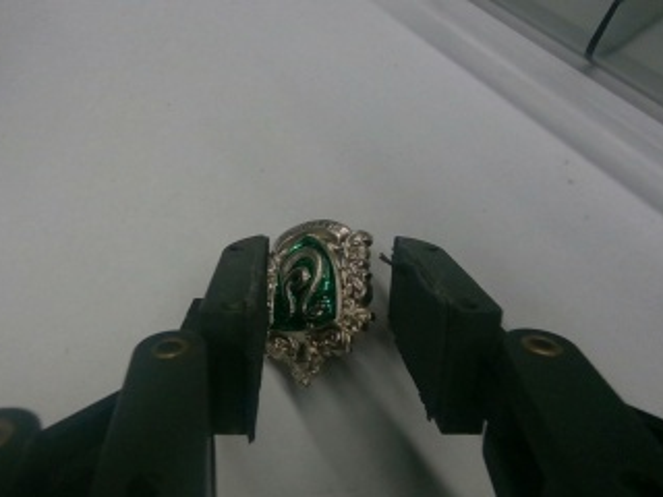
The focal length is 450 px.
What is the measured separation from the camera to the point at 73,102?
0.505ft

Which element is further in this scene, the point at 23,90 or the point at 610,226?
the point at 23,90

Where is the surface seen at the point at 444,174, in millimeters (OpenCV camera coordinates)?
(32, -21, 132)

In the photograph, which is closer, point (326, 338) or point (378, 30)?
point (326, 338)

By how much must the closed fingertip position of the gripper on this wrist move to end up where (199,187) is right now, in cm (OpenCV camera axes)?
(-3.9, -2.5, 2.3)

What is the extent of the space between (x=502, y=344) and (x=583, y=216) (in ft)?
0.235

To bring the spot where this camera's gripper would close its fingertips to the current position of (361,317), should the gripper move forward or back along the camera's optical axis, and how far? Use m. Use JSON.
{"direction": "back", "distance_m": 0.019}

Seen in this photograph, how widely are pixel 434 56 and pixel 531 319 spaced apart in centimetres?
9.0

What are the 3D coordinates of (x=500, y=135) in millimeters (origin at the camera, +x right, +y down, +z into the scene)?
(49, -33, 137)

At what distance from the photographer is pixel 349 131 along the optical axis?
0.462ft

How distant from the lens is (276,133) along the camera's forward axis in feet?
0.467

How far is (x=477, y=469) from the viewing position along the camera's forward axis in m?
0.101

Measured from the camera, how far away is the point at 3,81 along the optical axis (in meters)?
0.161

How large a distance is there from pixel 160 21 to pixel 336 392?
0.500 feet

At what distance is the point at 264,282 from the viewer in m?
0.084

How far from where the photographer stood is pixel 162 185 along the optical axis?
0.137m

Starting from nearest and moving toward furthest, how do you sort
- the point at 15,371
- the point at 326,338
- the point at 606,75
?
1. the point at 326,338
2. the point at 15,371
3. the point at 606,75

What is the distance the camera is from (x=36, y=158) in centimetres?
14.4

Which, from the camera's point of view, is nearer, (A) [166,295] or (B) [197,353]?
(B) [197,353]

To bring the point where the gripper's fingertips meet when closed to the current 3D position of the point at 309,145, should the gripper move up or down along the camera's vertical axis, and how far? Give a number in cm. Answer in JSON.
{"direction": "up", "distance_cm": 3.8}

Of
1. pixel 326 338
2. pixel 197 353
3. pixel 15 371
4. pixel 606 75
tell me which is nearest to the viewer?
pixel 197 353

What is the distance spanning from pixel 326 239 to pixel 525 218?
0.060 metres

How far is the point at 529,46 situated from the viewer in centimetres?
15.1

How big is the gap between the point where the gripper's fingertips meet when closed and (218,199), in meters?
0.044

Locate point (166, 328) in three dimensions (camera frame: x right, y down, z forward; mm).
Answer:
(-44, 21, 117)

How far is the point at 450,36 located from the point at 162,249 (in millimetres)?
118
